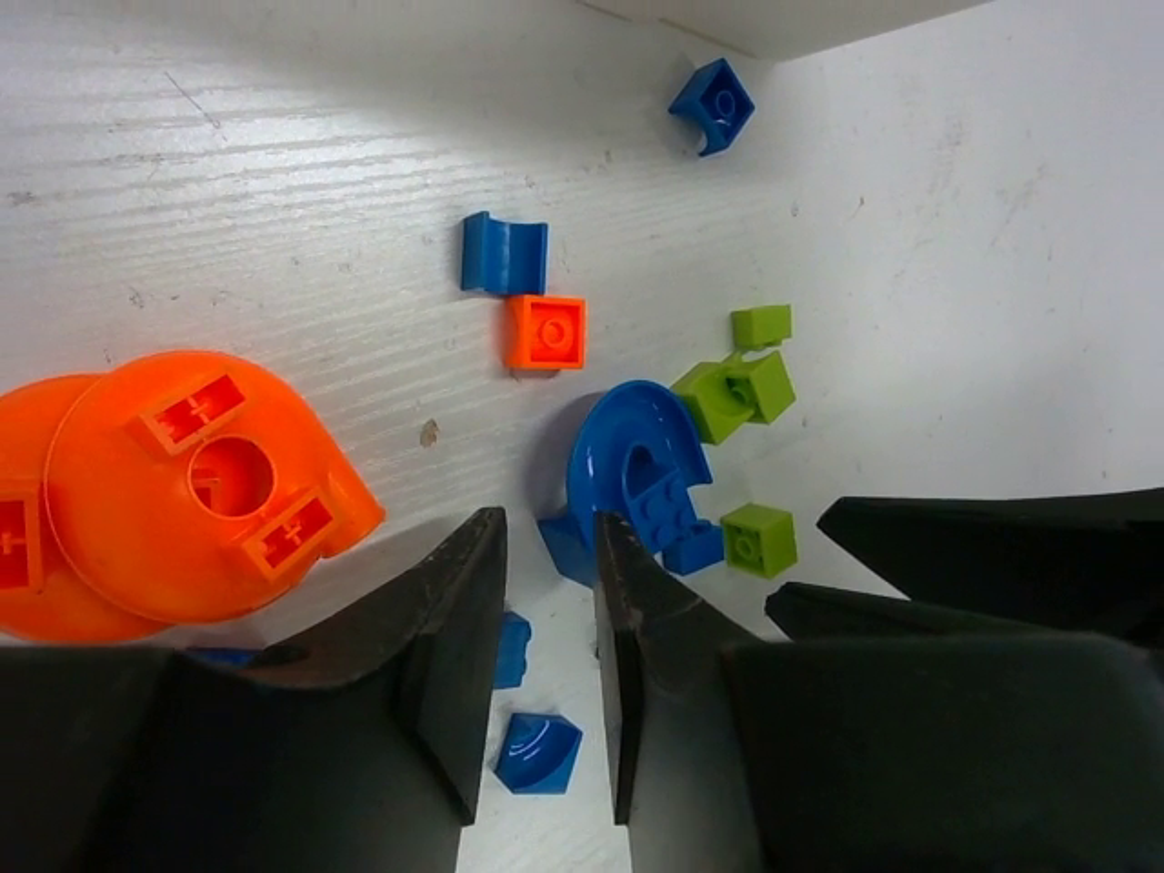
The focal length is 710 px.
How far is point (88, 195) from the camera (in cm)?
11.5
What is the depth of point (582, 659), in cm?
18.4
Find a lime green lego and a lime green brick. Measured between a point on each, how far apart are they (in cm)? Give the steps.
Lime green lego: pixel (757, 531), depth ~ 19.9 cm
Lime green brick: pixel (717, 408), depth ~ 18.5 cm
Offset in the image plane ~ 3.7 cm
Depth offset = 19.9 - 18.5 = 1.4 cm
Total distance = sqrt(offset in the image plane**2 + depth offset**2) = sqrt(3.7**2 + 1.4**2) = 4.0 cm
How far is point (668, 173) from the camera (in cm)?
18.1
